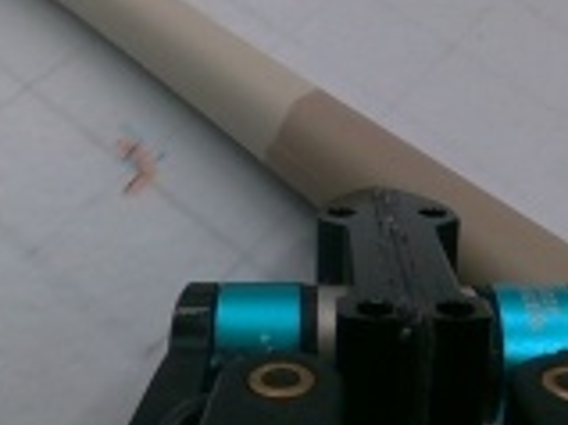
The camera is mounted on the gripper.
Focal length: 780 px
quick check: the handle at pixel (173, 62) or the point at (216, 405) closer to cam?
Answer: The point at (216, 405).
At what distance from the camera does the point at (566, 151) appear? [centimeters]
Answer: 13.3 centimeters.
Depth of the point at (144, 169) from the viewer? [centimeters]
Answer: 12.4 centimeters.
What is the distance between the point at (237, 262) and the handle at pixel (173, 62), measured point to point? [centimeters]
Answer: 3.7 centimeters.
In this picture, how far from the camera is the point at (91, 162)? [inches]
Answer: 4.9 inches.
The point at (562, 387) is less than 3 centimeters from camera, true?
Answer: No.
